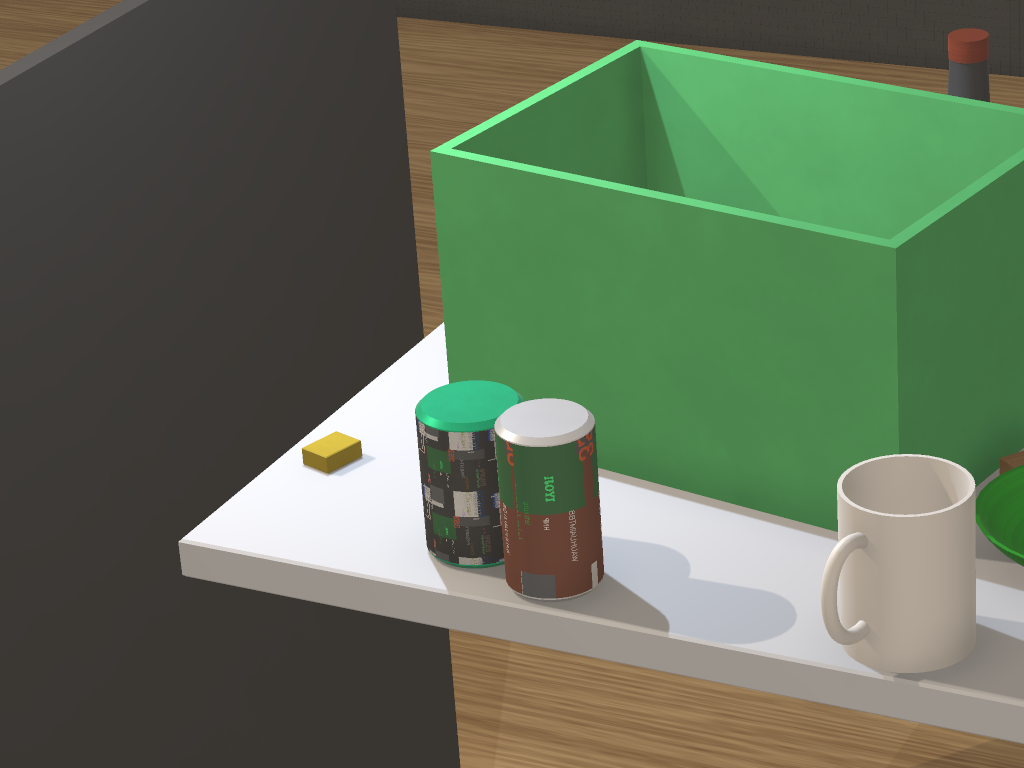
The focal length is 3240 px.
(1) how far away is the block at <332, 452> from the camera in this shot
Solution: around 2.34 m
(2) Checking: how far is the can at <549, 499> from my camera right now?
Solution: around 2.11 m
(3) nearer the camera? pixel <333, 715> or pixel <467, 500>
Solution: pixel <467, 500>
